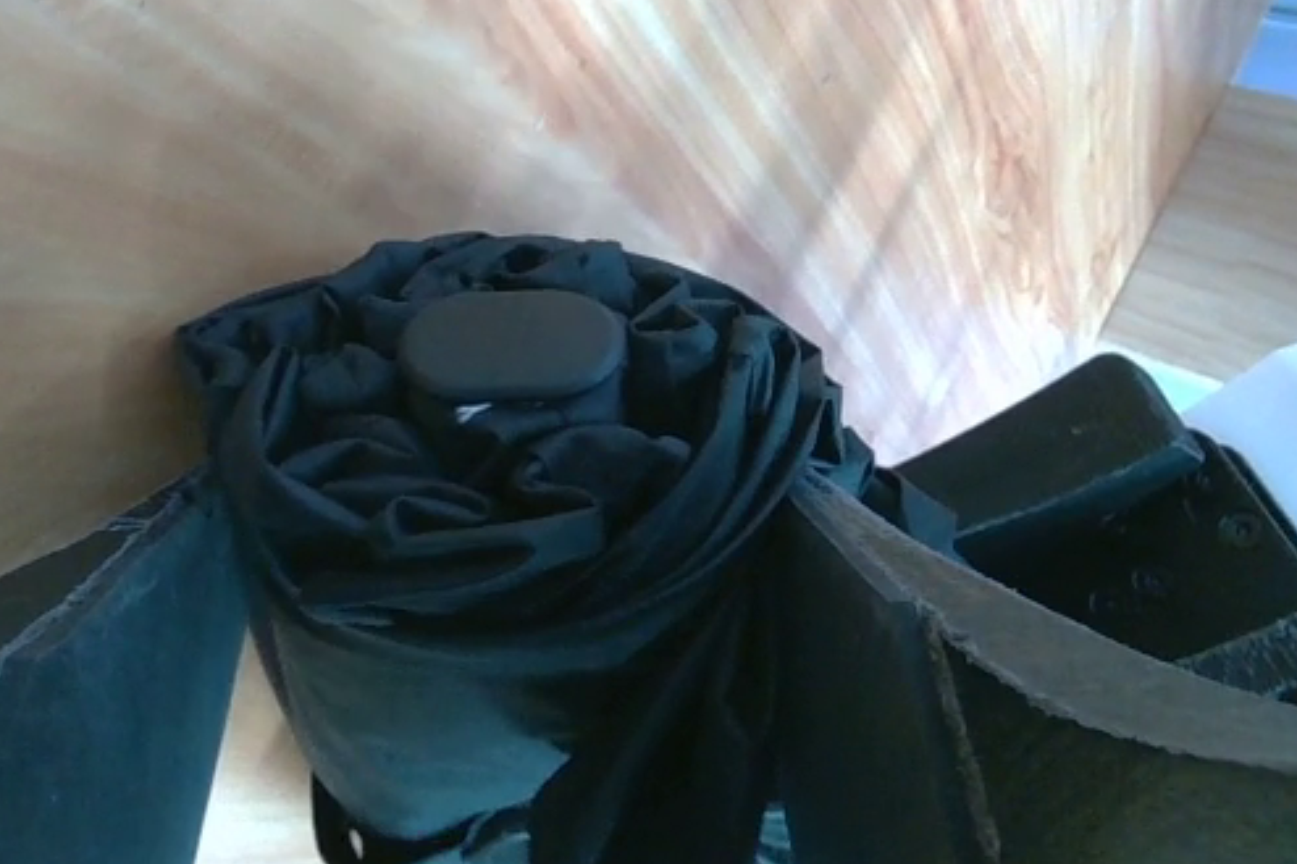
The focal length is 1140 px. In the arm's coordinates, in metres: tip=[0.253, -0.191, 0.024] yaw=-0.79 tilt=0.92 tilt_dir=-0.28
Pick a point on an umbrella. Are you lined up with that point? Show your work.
Umbrella: pixel (523, 416)
Spot straight below the gripper: (354, 398)
Gap right in the picture ≈ -0.012 m, after correcting for the viewing angle (in raw pixels, the point is right of the landing spot)
Gap up in the picture ≈ 0.020 m
Picture right, in the arm's axes = (cos(yaw), sin(yaw)) = (cos(-0.79), sin(-0.79)) = (0.704, -0.710)
Picture up, in the arm's axes = (-sin(yaw), cos(yaw)) = (0.710, 0.704)
Move = gap right × picture right + gap up × picture up = -0.012 × (0.704, -0.710) + 0.020 × (0.710, 0.704) = (0.006, 0.023) m
Goal = tip + move = (0.253, -0.191) + (0.006, 0.023) = (0.259, -0.168) m
Distance to move = √(0.006² + 0.023²) = 0.024 m
Lined up (within 0.02 m)? 0.024 ≥ 0.02, so no
